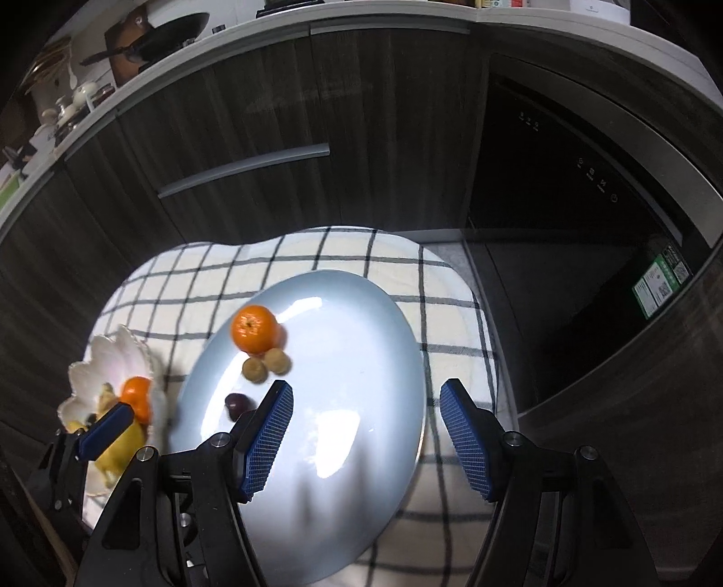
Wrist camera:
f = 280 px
- I want to know how far the spot at [584, 369] is from the camera. Measure in millimeters. Just the number.
= 325
- I want to know how far the spot at [514, 225] is from the camera. Measure in millimeters. Just the number.
= 521
- I want to know how far the spot at [532, 221] is from the camera. Measure in millimeters. Just the number.
= 450
- I want to know how far the spot at [223, 363] is from the camera. Measure in millimeters. Just the number.
= 253
